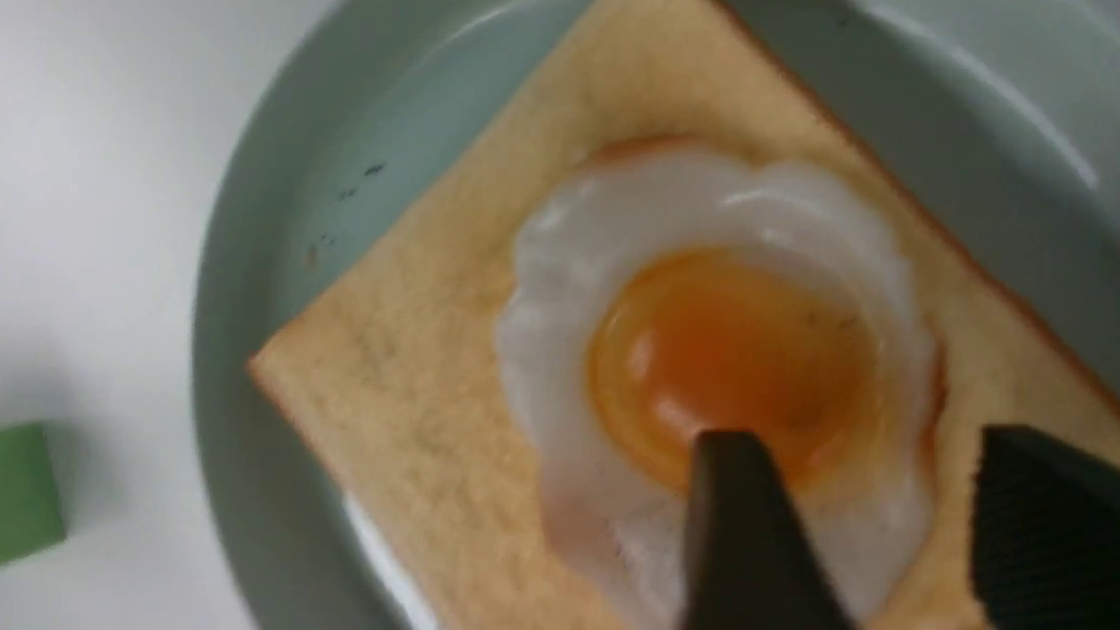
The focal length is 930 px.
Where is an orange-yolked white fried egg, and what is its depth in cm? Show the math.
Location: (720, 362)
Opposite edges: (503, 388), (936, 374)
Size in the image = sqrt((936 - 503)**2 + (388 - 374)**2) = 433 px
Actual size ~ 6.9 cm
Distance from the camera = focal length * actual size / size in the image = 930 * 6.9 / 433 = 14.8 cm
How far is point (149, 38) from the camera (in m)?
0.219
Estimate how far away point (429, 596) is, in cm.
18.0
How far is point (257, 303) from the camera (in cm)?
20.1
